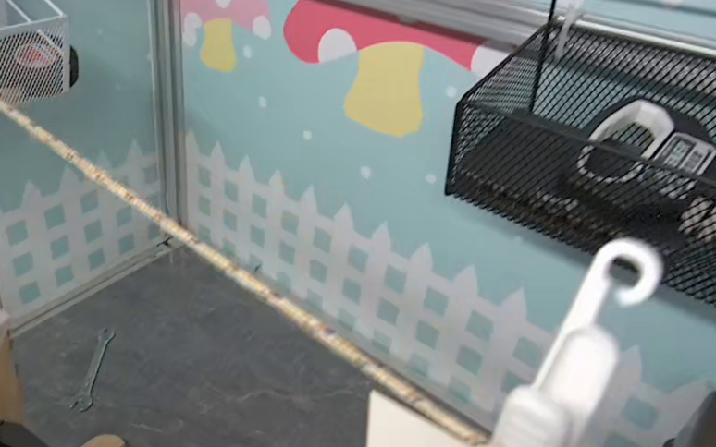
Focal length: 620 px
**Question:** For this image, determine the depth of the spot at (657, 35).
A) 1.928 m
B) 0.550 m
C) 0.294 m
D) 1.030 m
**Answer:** B) 0.550 m

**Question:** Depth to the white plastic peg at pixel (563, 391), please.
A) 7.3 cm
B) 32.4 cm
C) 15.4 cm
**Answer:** C) 15.4 cm

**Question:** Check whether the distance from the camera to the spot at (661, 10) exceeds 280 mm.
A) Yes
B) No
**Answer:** A) Yes

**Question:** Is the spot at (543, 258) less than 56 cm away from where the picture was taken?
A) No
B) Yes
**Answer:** A) No

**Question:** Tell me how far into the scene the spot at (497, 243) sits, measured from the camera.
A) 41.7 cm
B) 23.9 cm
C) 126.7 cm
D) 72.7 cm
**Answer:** D) 72.7 cm

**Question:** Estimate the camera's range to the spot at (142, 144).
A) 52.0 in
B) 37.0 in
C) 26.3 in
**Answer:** B) 37.0 in

